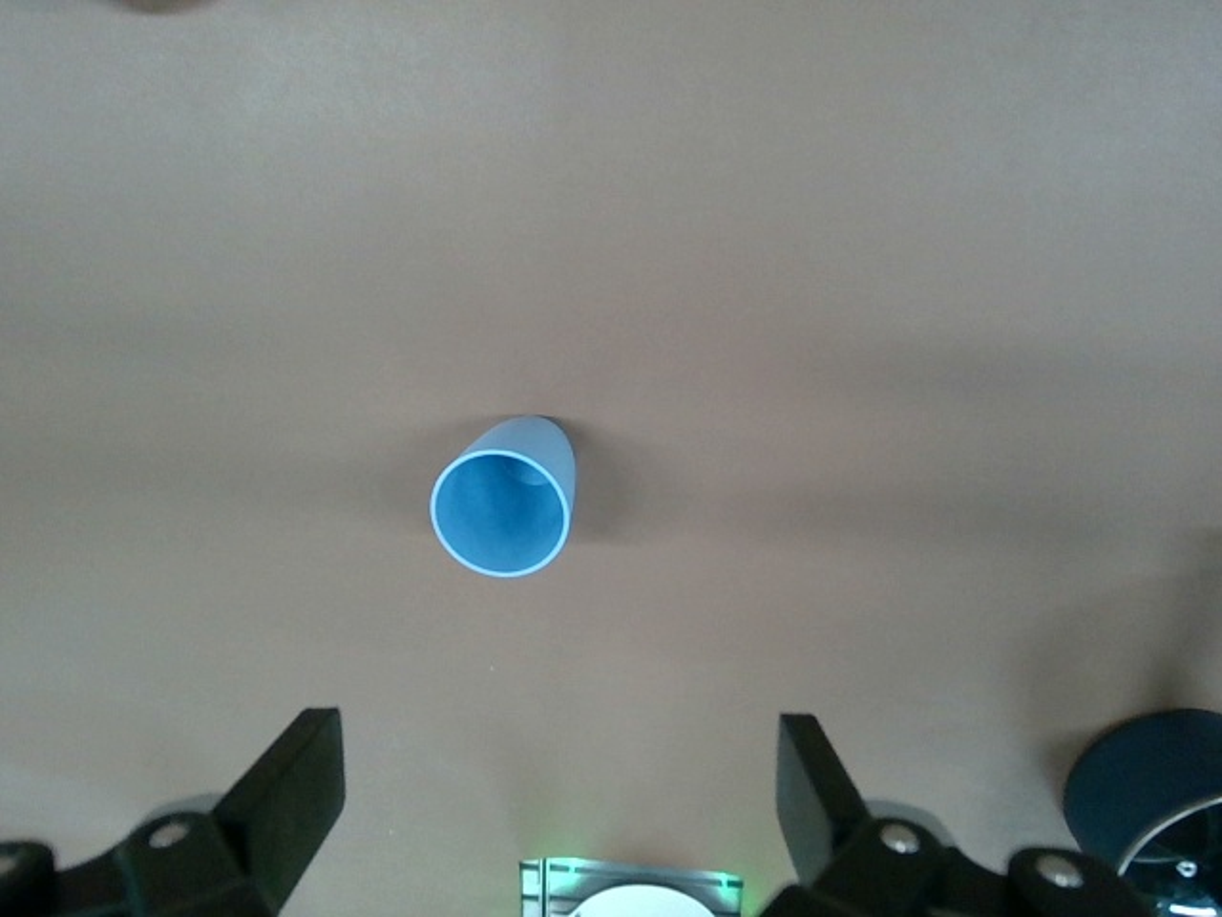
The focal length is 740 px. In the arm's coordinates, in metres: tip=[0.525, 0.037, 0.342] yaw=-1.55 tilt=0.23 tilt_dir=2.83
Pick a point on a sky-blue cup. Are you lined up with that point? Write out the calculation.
Sky-blue cup: at (503, 497)
Going straight down, the gripper lands at: (633, 380)
Offset right in the picture ≈ -0.085 m
Offset up in the picture ≈ -0.072 m
Picture right, in the arm's axes = (cos(yaw), sin(yaw)) = (cos(-1.55), sin(-1.55)) = (0.021, -1.000)
Picture up, in the arm's axes = (-sin(yaw), cos(yaw)) = (1.000, 0.021)
Move = offset right × picture right + offset up × picture up = -0.085 × (0.021, -1.000) + (-0.072) × (1.000, 0.021) = (-0.074, 0.083) m
Target = tip + move = (0.525, 0.037) + (-0.074, 0.083) = (0.451, 0.120) m
Length of the move = √((-0.074)² + 0.083²) = 0.111 m
Lined up (within 0.02 m)? 0.111 ≥ 0.02, so no
